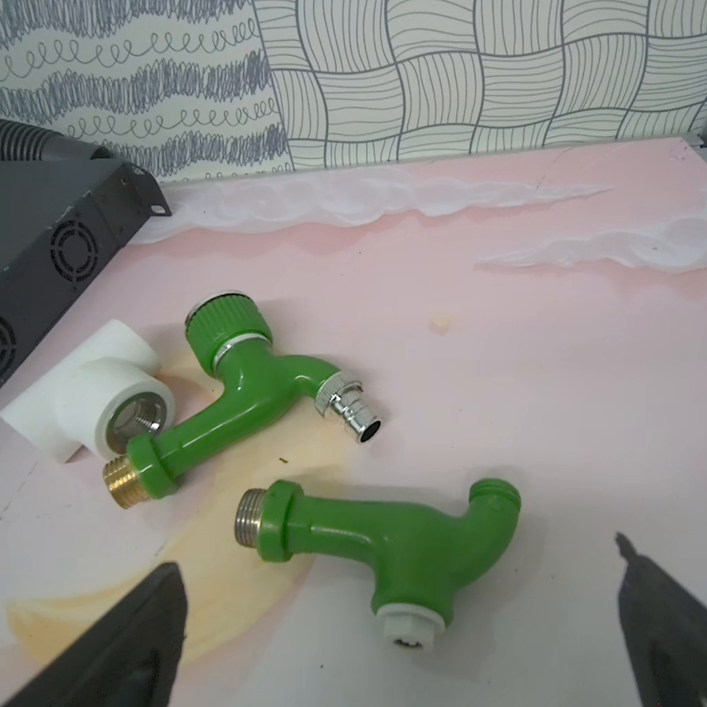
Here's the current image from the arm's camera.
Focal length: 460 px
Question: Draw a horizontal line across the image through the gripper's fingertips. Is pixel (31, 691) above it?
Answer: No.

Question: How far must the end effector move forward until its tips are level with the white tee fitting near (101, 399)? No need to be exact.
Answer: 10 cm.

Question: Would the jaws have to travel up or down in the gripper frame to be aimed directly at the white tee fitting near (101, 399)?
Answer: Down.

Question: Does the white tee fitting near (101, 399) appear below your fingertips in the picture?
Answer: No.

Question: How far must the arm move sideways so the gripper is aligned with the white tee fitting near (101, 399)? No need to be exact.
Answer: Left 13 cm.

